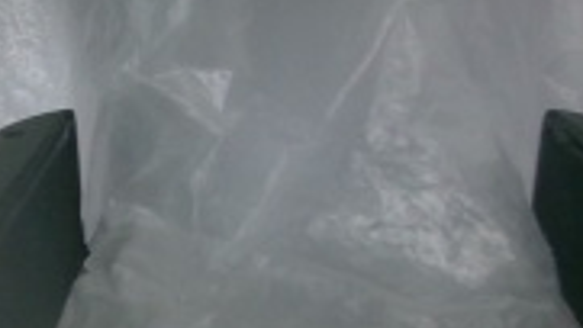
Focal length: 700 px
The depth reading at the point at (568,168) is 10 centimeters.
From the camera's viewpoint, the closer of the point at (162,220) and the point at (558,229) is the point at (558,229).
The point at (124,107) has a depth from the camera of 15 centimeters.
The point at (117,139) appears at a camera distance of 15 centimeters.
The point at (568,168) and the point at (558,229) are 1 centimeter apart.
